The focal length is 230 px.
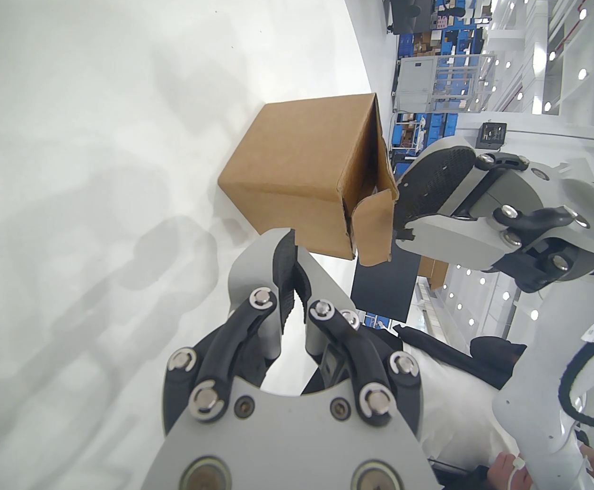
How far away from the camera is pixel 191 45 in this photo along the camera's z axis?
11.2cm

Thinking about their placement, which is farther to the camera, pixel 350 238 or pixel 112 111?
pixel 350 238

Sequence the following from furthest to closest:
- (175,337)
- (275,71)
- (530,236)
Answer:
(275,71) > (175,337) > (530,236)

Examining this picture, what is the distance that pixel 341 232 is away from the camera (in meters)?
0.146

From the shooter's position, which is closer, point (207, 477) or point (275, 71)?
point (207, 477)

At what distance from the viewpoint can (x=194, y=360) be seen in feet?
0.219

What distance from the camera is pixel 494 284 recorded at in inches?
229.36

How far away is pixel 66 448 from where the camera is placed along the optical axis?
8.2 centimetres

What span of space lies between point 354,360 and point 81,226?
0.112m

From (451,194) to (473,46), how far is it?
8631mm

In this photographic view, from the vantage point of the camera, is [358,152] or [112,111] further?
[358,152]

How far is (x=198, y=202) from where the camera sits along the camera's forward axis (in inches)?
5.25

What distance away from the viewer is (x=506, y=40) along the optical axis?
5281 mm

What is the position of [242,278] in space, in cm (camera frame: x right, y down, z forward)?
(-2.1, 1.3, 8.7)

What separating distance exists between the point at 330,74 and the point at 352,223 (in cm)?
24.4

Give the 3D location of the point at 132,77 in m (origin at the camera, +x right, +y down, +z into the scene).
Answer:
(-0.070, -0.072, 0.090)

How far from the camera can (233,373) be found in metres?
0.065

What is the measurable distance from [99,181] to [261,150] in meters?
0.090

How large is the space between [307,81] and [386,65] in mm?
5251

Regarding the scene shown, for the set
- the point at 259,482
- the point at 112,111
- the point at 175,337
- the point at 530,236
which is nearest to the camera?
the point at 259,482

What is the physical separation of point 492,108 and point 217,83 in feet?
28.821

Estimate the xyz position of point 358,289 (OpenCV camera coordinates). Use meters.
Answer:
(0.333, 0.241, 1.222)

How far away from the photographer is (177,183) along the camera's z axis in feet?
0.390
